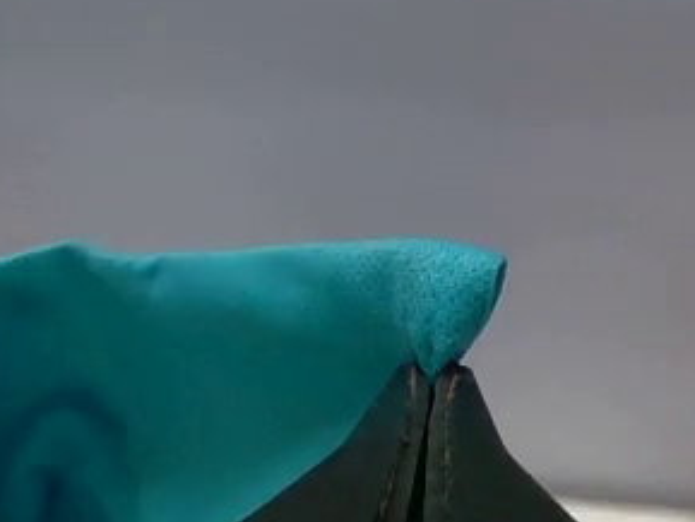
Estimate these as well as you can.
Input: Give me the range from the camera to the spot at pixel (162,159). Give it in inches. Round it.
Output: around 23 in
Input: Compute the depth of the spot at pixel (138,513) in camera coordinates. Give it in inches. Round it.
Output: around 7 in
Input: Which one is closer to the lens, the spot at pixel (260,402) or the spot at pixel (309,75), in this image?
Output: the spot at pixel (260,402)
Input: Check whether the distance from the camera to the spot at pixel (212,217) is below 10 in. Reply YES or NO.
Output: NO
Input: what is distance of the spot at pixel (688,333) to the camera
Give it in inches. Round it.
Output: around 23 in
Input: Work out how far the spot at pixel (94,205) is from the camera's viewpoint. Give it in inches. Round it.
Output: around 24 in
Input: What distance separates the spot at pixel (94,205) from the spot at pixel (138,513) (inches)? Round it.
Output: around 19 in
